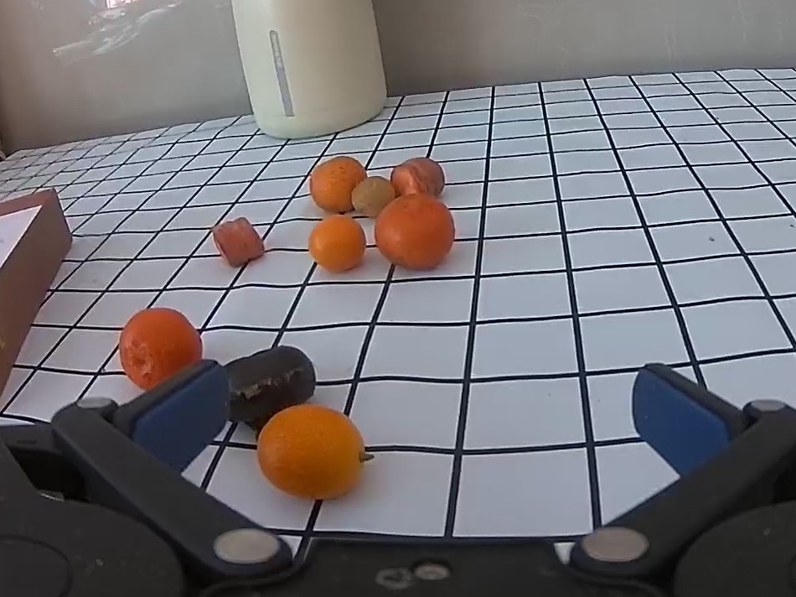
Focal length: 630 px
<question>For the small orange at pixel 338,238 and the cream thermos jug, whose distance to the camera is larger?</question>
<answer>Looks like the cream thermos jug.</answer>
